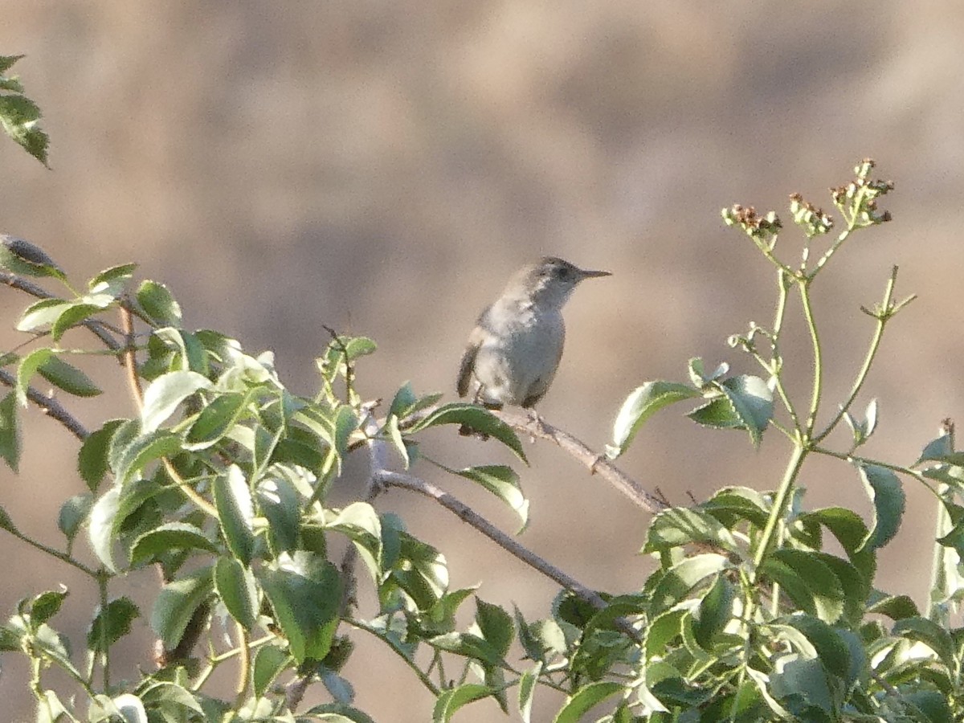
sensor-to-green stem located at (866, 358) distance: 1042 mm
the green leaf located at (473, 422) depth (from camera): 1105 mm
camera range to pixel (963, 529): 1071 mm
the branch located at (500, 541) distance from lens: 1121 mm
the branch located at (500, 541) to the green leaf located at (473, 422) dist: 66 mm
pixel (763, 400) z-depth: 1046 mm
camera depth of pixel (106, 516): 1057 mm
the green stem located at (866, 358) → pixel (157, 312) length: 362 mm
